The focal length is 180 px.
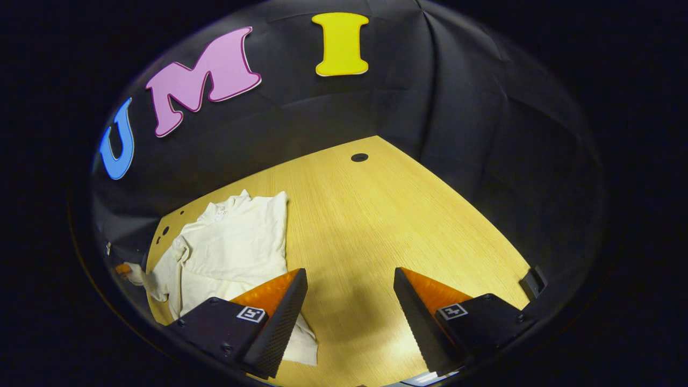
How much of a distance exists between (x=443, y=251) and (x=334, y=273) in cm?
18.0

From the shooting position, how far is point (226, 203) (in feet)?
1.438

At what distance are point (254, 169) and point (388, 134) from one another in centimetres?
53.7

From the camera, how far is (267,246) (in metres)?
0.287

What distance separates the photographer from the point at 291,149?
0.541 metres

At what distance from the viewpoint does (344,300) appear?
0.209 metres

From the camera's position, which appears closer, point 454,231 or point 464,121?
point 454,231

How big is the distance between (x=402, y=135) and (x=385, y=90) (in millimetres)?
227

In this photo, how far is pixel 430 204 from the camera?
319 mm

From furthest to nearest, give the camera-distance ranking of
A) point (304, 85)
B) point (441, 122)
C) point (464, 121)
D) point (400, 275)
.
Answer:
point (441, 122)
point (464, 121)
point (304, 85)
point (400, 275)

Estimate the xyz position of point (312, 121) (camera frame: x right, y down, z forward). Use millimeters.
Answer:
(-103, -276, 490)

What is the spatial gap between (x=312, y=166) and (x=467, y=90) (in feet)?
2.115

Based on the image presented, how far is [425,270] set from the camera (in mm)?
219

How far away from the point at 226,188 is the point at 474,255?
2.348 feet

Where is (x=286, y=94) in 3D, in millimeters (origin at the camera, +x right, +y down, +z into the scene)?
(-165, -328, 382)

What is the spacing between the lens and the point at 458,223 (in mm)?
268

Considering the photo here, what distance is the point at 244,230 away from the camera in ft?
1.088

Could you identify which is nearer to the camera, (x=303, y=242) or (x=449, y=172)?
(x=303, y=242)

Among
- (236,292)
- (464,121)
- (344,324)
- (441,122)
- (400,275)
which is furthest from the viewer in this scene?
(441,122)

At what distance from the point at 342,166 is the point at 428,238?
1.058 feet

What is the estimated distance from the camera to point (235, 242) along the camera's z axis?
303 millimetres

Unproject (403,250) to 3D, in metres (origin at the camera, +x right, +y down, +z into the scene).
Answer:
(0.095, 0.096, 0.257)

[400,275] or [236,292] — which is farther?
[236,292]
